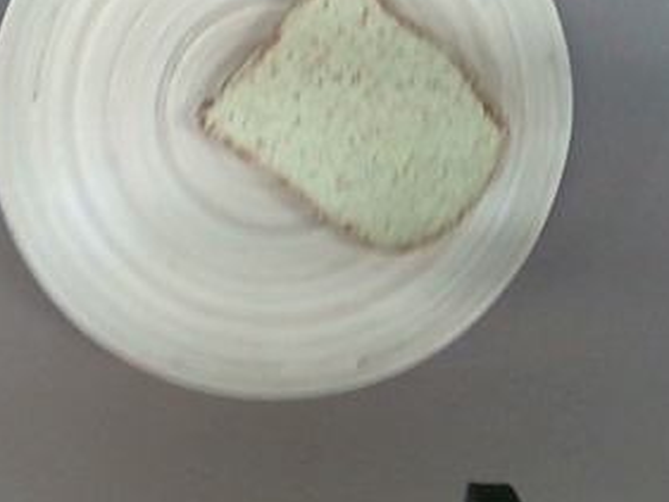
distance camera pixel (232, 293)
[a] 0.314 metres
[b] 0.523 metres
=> [b]
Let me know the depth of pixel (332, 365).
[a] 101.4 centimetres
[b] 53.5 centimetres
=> [b]
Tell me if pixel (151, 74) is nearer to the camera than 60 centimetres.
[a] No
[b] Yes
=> [b]
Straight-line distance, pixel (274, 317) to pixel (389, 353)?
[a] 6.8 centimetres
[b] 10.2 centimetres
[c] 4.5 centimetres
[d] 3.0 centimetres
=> [a]
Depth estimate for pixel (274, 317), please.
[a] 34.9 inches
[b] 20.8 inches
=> [b]
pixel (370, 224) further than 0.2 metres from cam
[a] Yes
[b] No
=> [a]
